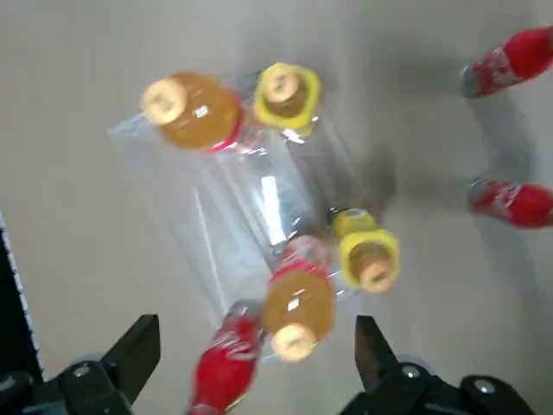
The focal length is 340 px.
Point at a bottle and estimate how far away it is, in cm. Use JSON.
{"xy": [523, 58], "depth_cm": 35.0}
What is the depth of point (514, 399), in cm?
8.5
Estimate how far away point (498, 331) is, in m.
0.517
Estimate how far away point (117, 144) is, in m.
0.550
